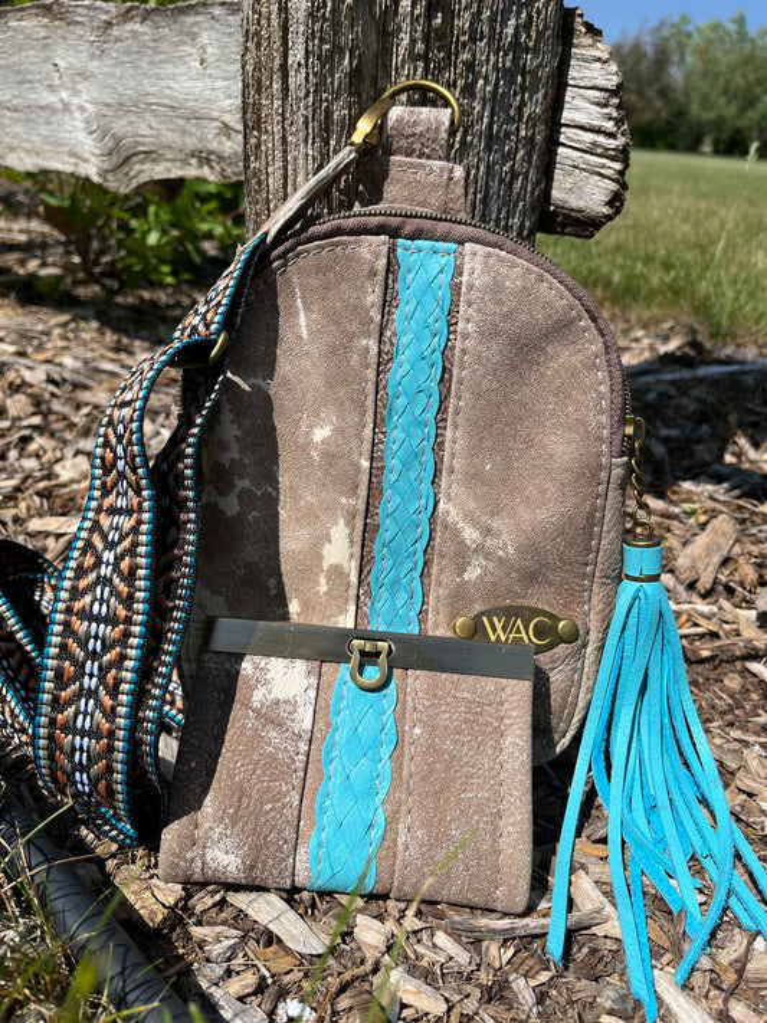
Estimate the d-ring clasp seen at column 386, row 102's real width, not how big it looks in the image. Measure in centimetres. 4.3
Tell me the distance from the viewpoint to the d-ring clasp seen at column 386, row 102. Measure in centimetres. 51.1
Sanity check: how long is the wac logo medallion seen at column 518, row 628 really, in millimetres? 48
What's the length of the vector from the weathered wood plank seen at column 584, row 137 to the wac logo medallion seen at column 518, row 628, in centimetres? 22.6
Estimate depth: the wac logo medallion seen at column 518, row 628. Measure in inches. 19.4
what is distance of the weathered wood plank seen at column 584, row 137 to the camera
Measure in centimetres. 56.8
